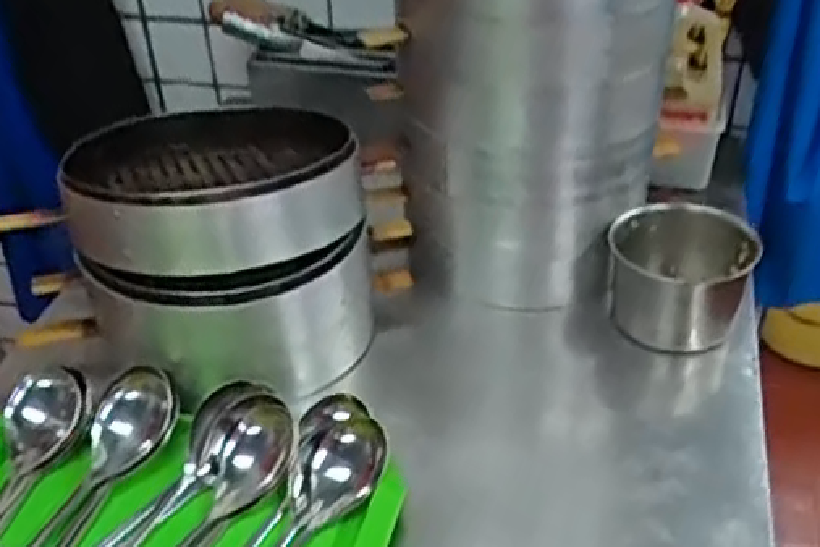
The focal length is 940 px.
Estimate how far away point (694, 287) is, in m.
0.957
